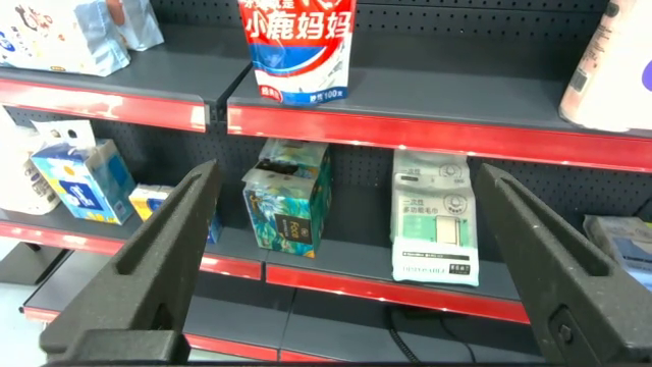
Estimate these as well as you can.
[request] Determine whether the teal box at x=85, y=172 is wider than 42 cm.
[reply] nope
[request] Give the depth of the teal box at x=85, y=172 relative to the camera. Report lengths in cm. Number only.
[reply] 68.3
